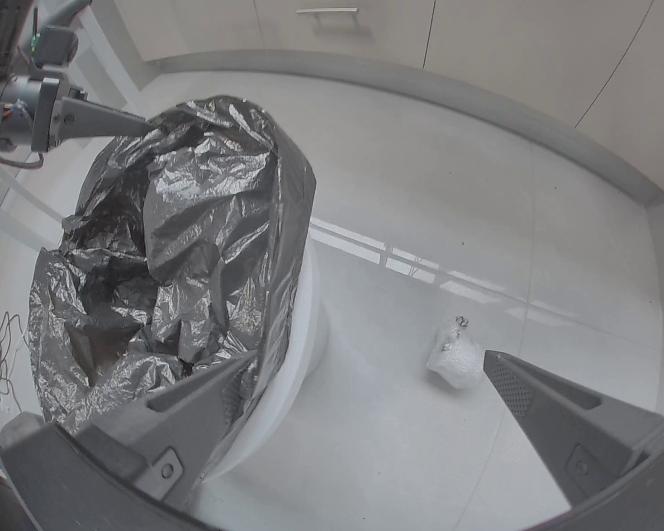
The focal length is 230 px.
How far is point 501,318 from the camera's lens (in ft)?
1.029

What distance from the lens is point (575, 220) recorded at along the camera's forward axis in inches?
13.38

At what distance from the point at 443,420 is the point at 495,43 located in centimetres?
65.9

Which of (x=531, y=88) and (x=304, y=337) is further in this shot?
(x=531, y=88)

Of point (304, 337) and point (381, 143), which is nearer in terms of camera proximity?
point (304, 337)

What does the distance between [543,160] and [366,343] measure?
1.973 feet

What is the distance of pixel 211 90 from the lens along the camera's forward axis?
0.637m

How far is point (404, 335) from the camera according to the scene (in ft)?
1.083

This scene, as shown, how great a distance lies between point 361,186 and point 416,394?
1.194ft

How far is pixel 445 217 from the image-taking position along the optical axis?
38.2 cm

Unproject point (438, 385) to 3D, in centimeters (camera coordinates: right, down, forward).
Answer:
(14.7, 17.7, 29.9)

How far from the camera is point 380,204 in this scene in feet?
1.335

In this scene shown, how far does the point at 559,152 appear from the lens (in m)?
0.400

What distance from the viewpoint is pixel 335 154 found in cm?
46.1

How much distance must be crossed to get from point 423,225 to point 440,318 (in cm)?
16.1

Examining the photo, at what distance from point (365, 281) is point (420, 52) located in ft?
1.607

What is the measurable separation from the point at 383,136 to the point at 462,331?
1.394 ft

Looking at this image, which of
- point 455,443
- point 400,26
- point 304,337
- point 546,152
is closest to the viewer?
point 304,337

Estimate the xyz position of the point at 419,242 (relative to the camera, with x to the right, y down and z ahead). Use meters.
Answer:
(0.147, -0.038, 0.374)

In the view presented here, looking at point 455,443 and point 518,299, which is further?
point 518,299

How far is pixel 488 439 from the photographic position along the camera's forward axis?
258 mm

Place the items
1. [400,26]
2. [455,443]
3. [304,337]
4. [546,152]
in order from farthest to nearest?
1. [546,152]
2. [400,26]
3. [455,443]
4. [304,337]

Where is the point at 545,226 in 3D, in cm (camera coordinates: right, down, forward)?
(42.5, -6.9, 34.8)
